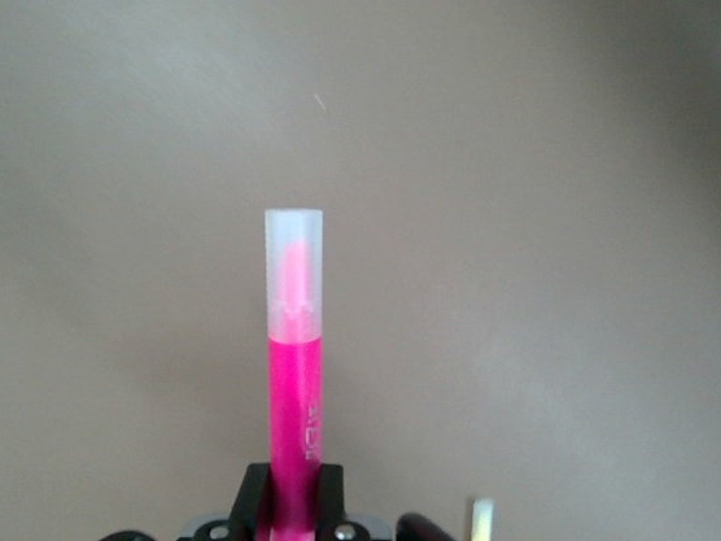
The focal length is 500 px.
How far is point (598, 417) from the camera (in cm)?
42.1
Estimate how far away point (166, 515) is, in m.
0.38
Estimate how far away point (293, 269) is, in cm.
13.2
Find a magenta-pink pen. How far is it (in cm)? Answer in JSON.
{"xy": [295, 389], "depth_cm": 13.9}
